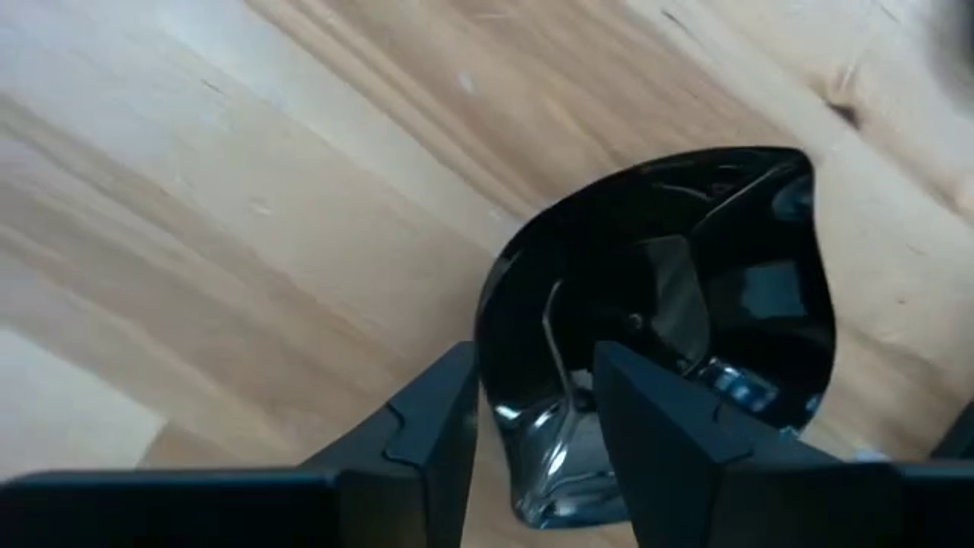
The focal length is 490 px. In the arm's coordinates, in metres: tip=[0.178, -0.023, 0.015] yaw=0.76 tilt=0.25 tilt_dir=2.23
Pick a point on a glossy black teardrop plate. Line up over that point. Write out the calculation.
Glossy black teardrop plate: at (664, 265)
Spot straight below the gripper: (539, 345)
Gap right in the picture ≈ 0.031 m
Gap up in the picture ≈ 0.019 m
Picture right, in the arm's axes = (cos(yaw), sin(yaw)) = (cos(0.76), sin(0.76)) = (0.725, 0.689)
Picture up, in the arm's axes = (-sin(yaw), cos(yaw)) = (-0.689, 0.725)
Move = gap right × picture right + gap up × picture up = 0.031 × (0.725, 0.689) + 0.019 × (-0.689, 0.725) = (0.009, 0.035) m
Goal = tip + move = (0.178, -0.023) + (0.009, 0.035) = (0.187, 0.012) m
Distance to move = √(0.009² + 0.035²) = 0.036 m
Lined up to begin with (within 0.02 m)? 0.036 ≥ 0.02, so no
